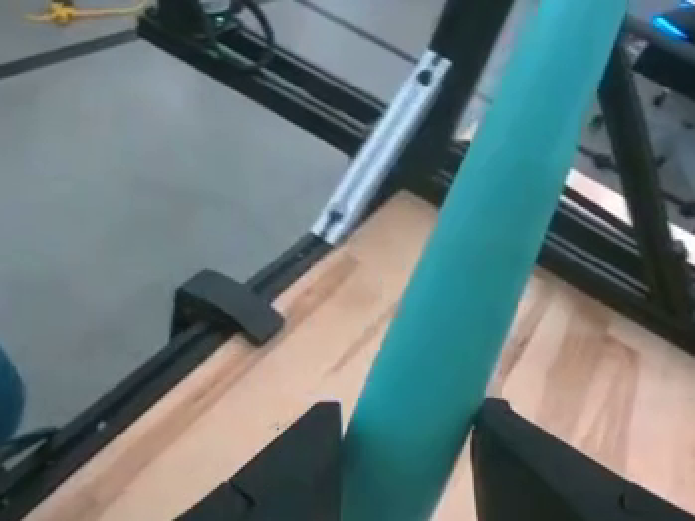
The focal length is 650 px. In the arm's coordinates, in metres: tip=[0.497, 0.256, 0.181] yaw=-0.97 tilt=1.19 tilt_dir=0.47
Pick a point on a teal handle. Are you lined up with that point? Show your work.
Teal handle: pixel (490, 251)
Spot straight below the gripper: (407, 425)
Offset right in the picture ~ 0.003 m
Offset up in the picture ~ 0.013 m
Picture right, in the arm's axes = (cos(yaw), sin(yaw)) = (cos(-0.97), sin(-0.97)) = (0.565, -0.825)
Picture up, in the arm's axes = (-sin(yaw), cos(yaw)) = (0.825, 0.565)
Move = offset right * picture right + offset up * picture up = 0.003 * (0.565, -0.825) + 0.013 * (0.825, 0.565) = (0.012, 0.005) m
Goal = tip + move = (0.497, 0.256) + (0.012, 0.005) = (0.509, 0.261) m
Distance to move = sqrt(0.012**2 + 0.005**2) = 0.013 m
Lined up (within 0.02 m)? 0.013 < 0.02, so yes
